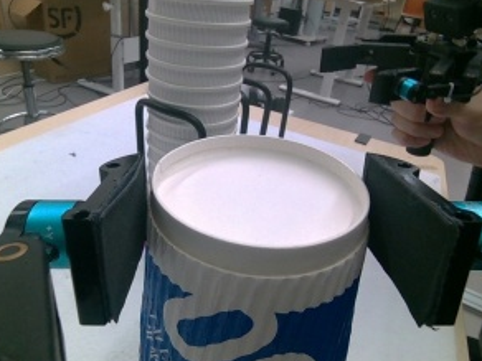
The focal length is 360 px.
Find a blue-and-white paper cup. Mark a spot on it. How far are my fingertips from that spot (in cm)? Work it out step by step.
Where the fingertips would meet: pixel (253, 198), depth ≈ 11.4 cm
Blue-and-white paper cup: pixel (253, 305), depth ≈ 7.7 cm
Forward = object depth − fingertip depth = 7.7 − 11.4 = -3.7 cm
Right of the fingertips ≈ -0.3 cm
Down from the fingertips ≈ 2.1 cm
Straight-line distance = √(forward² + right² + down²) = √((-3.7)² + (-0.3)² + 2.1²) = 4.3 cm
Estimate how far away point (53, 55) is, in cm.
140.2
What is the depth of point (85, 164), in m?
0.43
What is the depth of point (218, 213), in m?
0.09
